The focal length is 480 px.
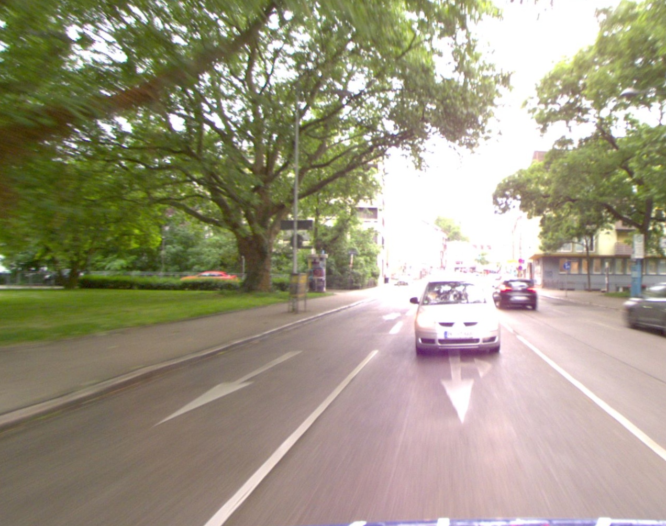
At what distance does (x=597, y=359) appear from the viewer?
8.18 metres

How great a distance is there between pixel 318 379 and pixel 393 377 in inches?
49.0

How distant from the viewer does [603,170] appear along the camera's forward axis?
25.8 metres

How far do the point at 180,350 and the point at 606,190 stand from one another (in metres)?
31.7

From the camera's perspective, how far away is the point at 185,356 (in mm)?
10320

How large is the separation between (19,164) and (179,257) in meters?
39.7

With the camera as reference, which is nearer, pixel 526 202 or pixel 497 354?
pixel 497 354

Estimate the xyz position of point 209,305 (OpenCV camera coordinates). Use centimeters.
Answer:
(-460, 174, 2094)

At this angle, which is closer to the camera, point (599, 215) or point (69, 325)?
point (69, 325)

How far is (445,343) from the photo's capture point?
840 centimetres

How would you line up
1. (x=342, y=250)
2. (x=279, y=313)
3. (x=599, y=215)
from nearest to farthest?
(x=279, y=313)
(x=599, y=215)
(x=342, y=250)

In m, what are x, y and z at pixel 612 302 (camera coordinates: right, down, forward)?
(15.97, 2.18, 24.23)

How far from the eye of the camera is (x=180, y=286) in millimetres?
38439

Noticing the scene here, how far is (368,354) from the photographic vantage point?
33.8 feet

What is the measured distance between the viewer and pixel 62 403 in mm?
7171

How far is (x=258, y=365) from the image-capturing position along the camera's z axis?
9849mm

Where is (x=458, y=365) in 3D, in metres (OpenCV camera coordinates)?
(2.38, 1.90, 8.49)

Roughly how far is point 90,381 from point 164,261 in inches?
1723

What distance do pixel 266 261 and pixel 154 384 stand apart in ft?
61.8

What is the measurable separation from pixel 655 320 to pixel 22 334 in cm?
1467

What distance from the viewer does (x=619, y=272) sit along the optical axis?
1890 inches

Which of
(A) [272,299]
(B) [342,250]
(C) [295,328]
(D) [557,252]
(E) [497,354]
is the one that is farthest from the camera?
(D) [557,252]

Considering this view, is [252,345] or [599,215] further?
[599,215]
